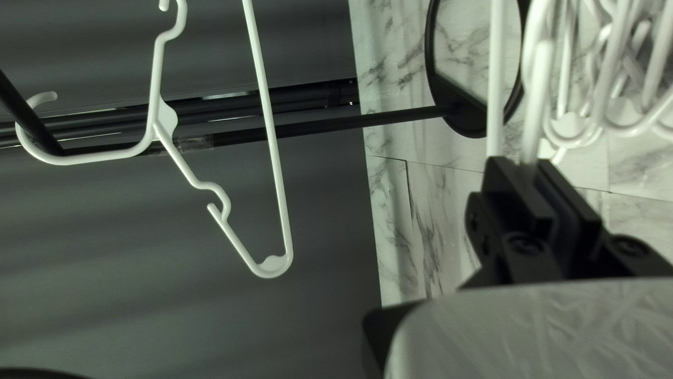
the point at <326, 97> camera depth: 80.8 cm.
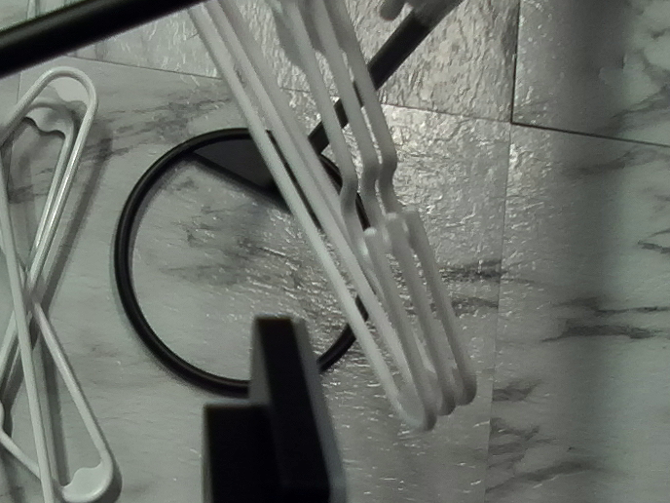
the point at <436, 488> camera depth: 63.8 cm.
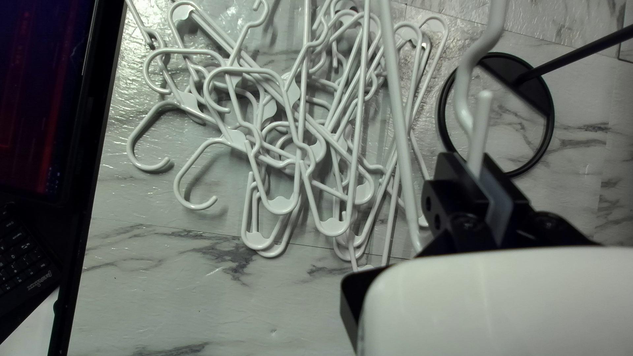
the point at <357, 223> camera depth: 41.6 cm.
